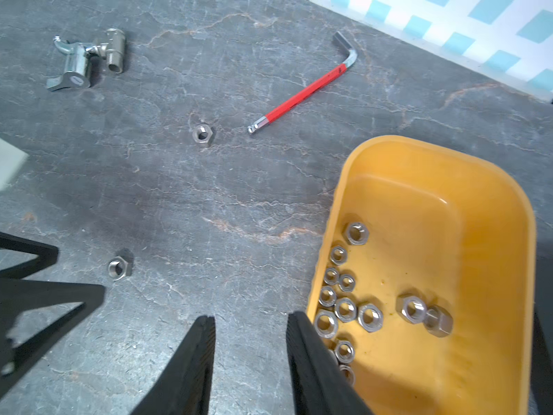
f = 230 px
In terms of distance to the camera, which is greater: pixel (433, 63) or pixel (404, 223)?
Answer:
Pixel (433, 63)
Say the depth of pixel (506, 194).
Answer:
0.235 meters
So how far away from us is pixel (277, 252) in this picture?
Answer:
0.268 meters
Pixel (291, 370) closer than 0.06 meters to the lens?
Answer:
No
